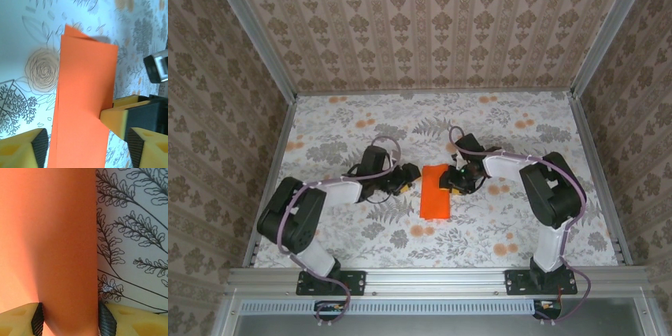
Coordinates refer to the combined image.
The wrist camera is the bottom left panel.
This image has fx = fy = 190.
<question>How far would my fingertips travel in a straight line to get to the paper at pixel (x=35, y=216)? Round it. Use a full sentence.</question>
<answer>Right now, the paper at pixel (x=35, y=216) is 5 centimeters from the gripper tips.</answer>
